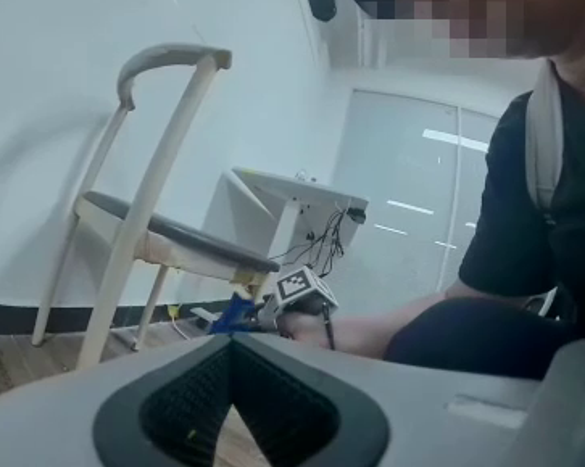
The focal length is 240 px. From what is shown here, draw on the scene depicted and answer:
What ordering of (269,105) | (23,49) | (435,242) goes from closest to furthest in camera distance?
(23,49) → (269,105) → (435,242)

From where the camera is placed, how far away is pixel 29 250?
0.342 meters

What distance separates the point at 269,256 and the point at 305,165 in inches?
52.23

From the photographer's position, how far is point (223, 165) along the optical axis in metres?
1.018

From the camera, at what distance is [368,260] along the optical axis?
2.075m

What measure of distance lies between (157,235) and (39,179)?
1.287 ft

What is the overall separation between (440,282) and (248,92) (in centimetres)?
196.7

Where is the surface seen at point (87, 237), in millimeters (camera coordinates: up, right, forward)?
(-18, -531, 493)

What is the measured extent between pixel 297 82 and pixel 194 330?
1.708 meters

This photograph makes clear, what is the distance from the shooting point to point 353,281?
206.5 centimetres

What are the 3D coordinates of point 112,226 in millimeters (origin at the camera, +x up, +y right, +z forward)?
(7, -233, 260)

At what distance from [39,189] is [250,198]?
108.2cm

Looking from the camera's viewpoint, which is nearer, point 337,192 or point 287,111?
point 337,192

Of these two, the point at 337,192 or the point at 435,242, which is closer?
the point at 337,192

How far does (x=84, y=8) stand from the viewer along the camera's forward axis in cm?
28.4

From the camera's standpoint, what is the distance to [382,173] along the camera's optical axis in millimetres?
2168

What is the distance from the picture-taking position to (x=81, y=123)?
390 mm

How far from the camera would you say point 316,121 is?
88.13 inches

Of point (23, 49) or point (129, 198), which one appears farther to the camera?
point (129, 198)

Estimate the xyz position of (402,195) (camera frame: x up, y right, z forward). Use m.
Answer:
(0.311, 0.948, 2.110)

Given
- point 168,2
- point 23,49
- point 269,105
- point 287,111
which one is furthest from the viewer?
point 287,111

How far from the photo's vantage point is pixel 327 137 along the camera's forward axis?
7.583 feet

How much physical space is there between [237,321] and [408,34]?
11.078ft
